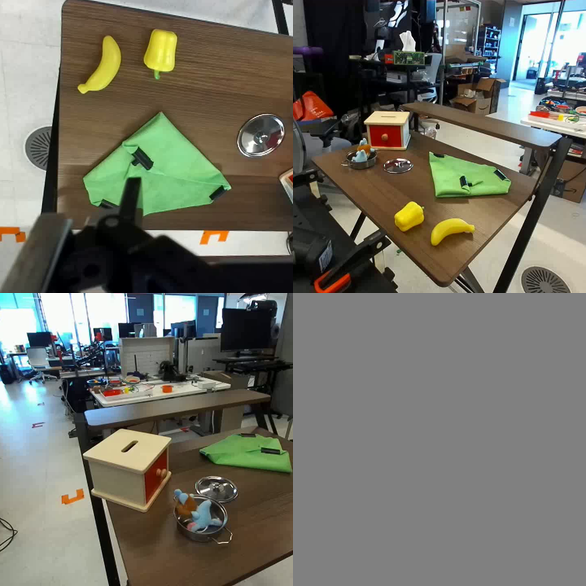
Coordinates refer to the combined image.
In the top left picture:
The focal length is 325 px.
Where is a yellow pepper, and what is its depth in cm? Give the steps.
Location: (161, 50)
Edge pixels: (157, 78), (162, 29)
Size in pixels = sqrt((162 - 157)^2 + (78 - 29)^2) = 49 px
Physical size ≈ 7.7 cm
Distance = focal length * physical size / size in pixels = 325 * 7.7 / 49 = 51.1 cm
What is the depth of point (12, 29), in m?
1.084
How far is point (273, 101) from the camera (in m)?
0.594
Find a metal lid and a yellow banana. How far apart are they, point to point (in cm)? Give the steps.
Metal lid: pixel (261, 134), depth ≈ 62.5 cm
Yellow banana: pixel (106, 65), depth ≈ 48.9 cm
Gap in the image plane ≈ 28.5 cm
Depth gap = 62.5 - 48.9 = 13.6 cm
Straight-line distance = sqrt(gap in the image plane^2 + depth gap^2) = sqrt(28.5^2 + 13.6^2) = 31.6 cm
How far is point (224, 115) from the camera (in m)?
0.594
